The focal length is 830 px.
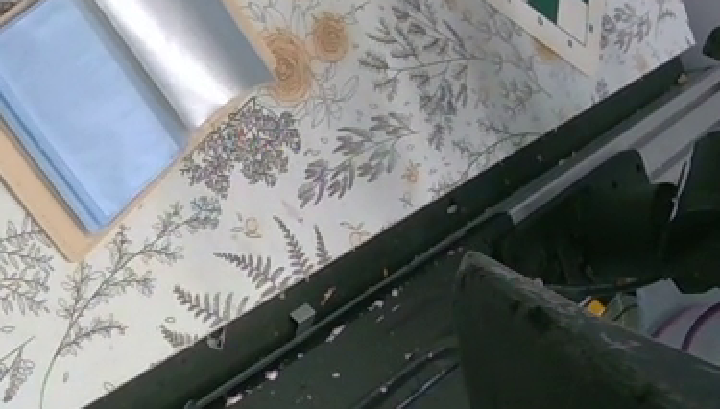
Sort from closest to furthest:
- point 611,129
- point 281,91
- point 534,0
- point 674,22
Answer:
point 281,91
point 534,0
point 611,129
point 674,22

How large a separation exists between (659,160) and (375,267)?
0.335 m

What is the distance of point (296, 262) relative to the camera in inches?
17.34

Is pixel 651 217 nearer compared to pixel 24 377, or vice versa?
pixel 24 377

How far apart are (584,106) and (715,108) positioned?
0.674ft

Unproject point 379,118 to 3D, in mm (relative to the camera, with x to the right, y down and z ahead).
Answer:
(10, -51, 498)

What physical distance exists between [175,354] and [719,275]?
32.4 centimetres

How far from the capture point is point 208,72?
1.282 feet

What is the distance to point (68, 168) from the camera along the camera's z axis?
13.40 inches

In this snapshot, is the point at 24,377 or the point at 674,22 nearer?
the point at 24,377

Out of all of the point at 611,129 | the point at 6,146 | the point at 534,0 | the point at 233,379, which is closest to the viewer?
the point at 6,146

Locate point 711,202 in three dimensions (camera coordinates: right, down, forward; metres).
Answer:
(0.192, -0.002, 0.501)

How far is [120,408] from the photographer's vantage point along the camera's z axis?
360 millimetres

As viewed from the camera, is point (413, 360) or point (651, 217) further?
point (651, 217)

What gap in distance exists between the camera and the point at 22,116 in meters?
0.327

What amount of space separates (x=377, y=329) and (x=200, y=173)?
0.142 metres

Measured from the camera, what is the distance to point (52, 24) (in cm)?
33.9

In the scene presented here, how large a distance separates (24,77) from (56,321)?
0.105m

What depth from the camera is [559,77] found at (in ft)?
2.104

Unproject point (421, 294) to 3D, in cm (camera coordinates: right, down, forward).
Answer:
(3.4, 5.3, 50.5)

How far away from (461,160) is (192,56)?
0.220m

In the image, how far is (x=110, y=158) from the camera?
355 millimetres

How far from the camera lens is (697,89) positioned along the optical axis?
786 mm
